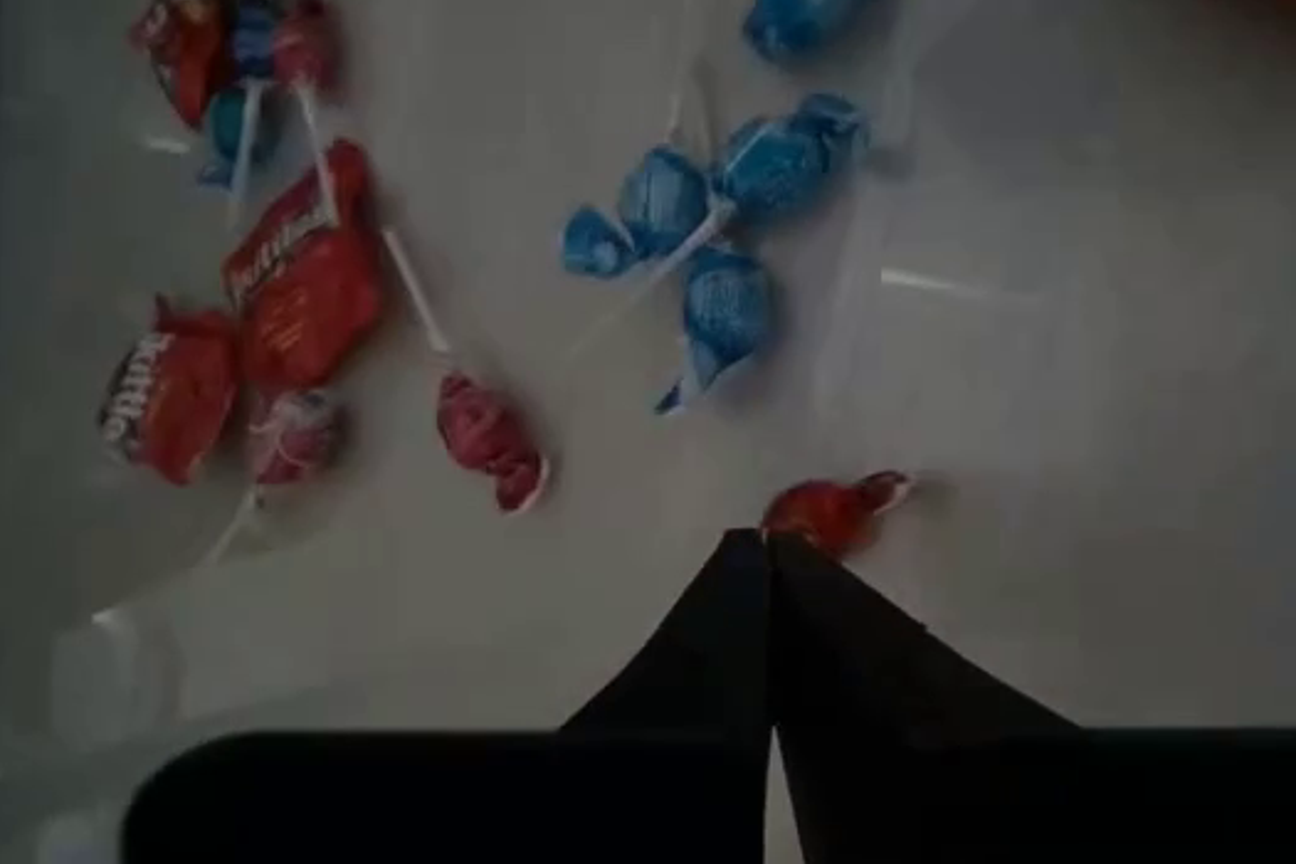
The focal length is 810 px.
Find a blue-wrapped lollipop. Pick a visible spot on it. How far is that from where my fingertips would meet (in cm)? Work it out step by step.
Where the fingertips would meet: at (768, 561), depth ≈ 10.9 cm
Blue-wrapped lollipop: at (801, 16), depth ≈ 16.8 cm
Forward = object depth - fingertip depth = 16.8 - 10.9 = 5.9 cm
Right of the fingertips ≈ 1.3 cm
Down from the fingertips ≈ -10.5 cm
Straight-line distance = √(forward² + right² + down²) = √(5.9² + 1.3² + (-10.5)²) = 12.1 cm
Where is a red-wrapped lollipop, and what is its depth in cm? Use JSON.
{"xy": [823, 509], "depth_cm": 16.7}
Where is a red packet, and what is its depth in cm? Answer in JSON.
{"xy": [302, 285], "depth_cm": 25.8}
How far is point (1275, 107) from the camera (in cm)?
14.2
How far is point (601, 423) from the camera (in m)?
0.21
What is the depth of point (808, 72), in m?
0.19
